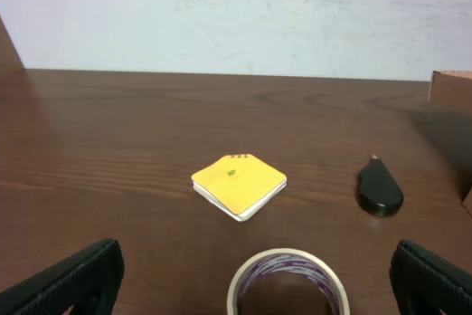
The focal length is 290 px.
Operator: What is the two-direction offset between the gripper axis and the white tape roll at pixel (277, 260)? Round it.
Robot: 1 in right and 5 in down.
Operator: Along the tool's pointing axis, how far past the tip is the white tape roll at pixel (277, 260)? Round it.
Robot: 5 in.
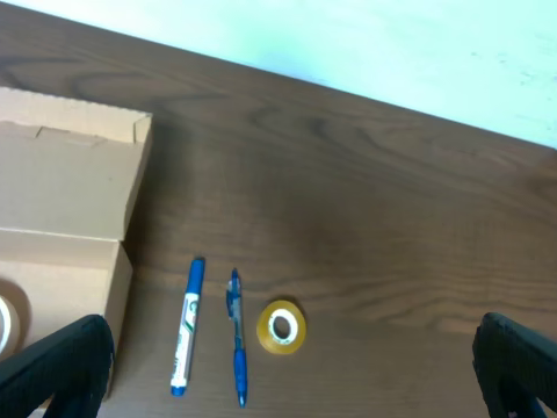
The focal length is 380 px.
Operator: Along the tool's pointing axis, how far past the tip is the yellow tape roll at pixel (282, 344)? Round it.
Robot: 10 in.
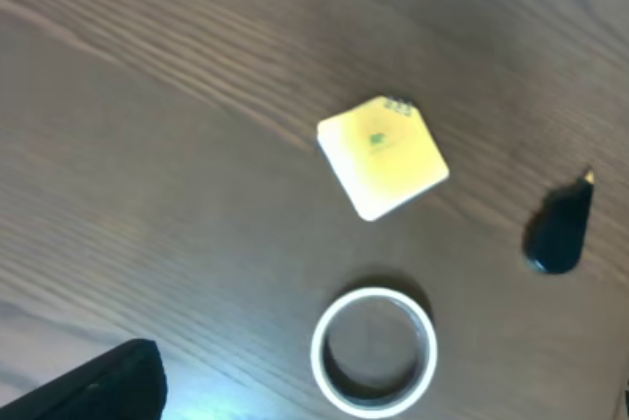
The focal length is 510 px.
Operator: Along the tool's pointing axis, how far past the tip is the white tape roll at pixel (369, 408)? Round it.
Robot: 7 in.
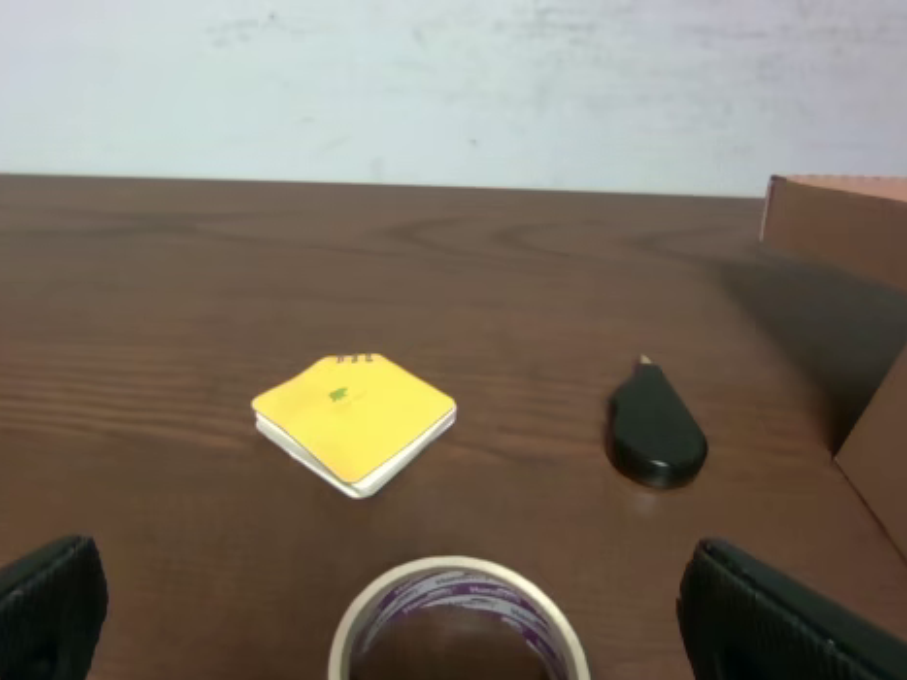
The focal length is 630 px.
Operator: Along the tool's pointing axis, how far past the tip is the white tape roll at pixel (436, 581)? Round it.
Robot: 5 in.
